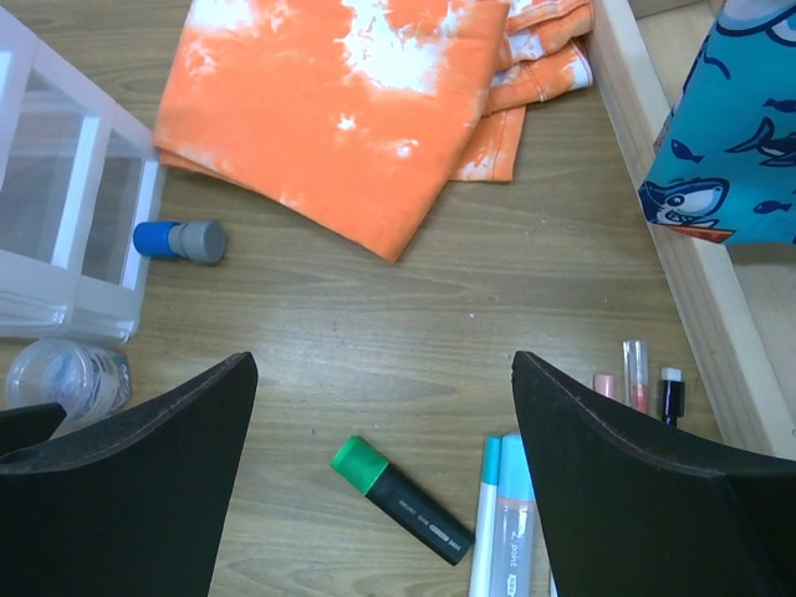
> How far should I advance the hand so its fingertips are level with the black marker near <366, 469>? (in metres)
0.043 m along the approach axis.
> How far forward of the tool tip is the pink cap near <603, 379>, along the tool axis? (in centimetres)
8.6 cm.
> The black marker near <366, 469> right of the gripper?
no
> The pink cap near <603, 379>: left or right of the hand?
Pretty sure it's right.
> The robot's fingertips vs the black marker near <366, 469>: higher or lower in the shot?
In the shot, the robot's fingertips appear higher than the black marker near <366, 469>.
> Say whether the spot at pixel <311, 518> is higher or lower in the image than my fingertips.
The spot at pixel <311, 518> is lower in the image.
